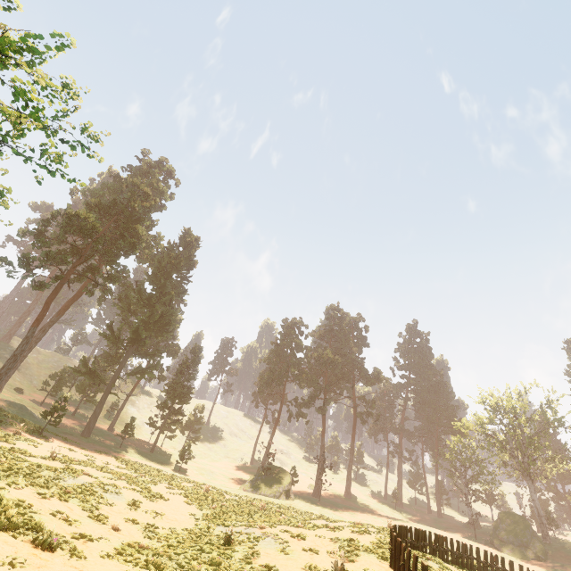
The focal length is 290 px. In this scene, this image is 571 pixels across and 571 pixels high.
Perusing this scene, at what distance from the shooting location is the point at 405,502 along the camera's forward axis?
64.8 meters

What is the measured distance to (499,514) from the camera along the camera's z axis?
4431 centimetres

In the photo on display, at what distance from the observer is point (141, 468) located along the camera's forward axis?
27.0 metres

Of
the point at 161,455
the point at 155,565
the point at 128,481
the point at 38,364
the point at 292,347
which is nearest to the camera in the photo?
the point at 155,565

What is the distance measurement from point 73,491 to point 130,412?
185ft

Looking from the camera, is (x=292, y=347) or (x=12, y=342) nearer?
(x=292, y=347)

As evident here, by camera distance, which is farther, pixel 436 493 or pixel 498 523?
pixel 436 493

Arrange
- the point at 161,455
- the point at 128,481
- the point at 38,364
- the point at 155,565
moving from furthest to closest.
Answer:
the point at 38,364 > the point at 161,455 > the point at 128,481 > the point at 155,565

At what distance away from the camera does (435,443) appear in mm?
63469

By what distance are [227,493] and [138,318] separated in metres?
23.8

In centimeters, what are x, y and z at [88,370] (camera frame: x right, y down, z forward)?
(-2468, 1069, 3581)

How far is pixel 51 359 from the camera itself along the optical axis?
68.6 metres

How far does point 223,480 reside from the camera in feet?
134

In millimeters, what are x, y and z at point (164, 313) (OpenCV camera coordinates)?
(-17215, 4002, 40656)

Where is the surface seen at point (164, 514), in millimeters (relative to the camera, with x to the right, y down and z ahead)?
(-6732, 12744, 15898)

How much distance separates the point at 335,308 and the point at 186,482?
45.2 meters

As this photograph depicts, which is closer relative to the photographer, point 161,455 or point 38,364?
point 161,455

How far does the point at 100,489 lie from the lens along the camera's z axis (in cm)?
1587

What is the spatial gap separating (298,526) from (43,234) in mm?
37794

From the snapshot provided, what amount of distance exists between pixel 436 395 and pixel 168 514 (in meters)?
65.6

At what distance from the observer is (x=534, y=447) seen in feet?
145

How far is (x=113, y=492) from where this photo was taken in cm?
1614

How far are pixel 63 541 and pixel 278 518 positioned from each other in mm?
15292
